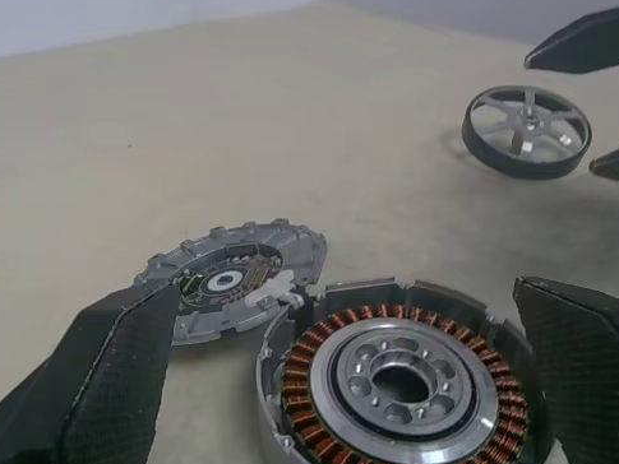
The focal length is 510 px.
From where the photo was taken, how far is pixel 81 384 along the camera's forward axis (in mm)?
61

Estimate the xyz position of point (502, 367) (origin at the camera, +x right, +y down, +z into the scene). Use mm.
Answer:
(60, 42, 156)

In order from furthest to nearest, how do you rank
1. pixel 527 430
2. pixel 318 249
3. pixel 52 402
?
pixel 318 249, pixel 527 430, pixel 52 402

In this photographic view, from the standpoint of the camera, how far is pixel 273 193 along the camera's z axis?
0.944 feet

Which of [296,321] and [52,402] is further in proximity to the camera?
[296,321]

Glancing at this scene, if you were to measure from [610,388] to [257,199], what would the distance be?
225mm

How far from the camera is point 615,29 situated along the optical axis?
22.6cm

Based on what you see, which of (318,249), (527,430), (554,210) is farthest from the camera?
(554,210)

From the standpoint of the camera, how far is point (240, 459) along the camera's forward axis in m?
0.153

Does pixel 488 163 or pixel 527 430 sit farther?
pixel 488 163

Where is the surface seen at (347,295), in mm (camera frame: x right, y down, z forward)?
(14, 23, 186)

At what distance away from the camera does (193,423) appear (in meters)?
0.163

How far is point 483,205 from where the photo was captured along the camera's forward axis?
0.288 metres

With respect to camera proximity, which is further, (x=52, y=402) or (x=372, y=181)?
(x=372, y=181)

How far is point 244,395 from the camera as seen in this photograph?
173mm

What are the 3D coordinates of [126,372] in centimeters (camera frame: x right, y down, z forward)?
(-2.7, 2.1, 7.2)

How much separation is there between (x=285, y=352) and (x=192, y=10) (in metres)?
0.652

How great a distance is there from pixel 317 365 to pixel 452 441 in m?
0.046

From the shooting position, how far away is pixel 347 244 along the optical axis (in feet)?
0.812

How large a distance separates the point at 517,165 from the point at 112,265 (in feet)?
0.790

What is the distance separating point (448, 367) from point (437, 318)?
2.1 cm

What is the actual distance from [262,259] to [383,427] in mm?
101

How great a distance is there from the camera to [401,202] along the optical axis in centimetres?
28.7
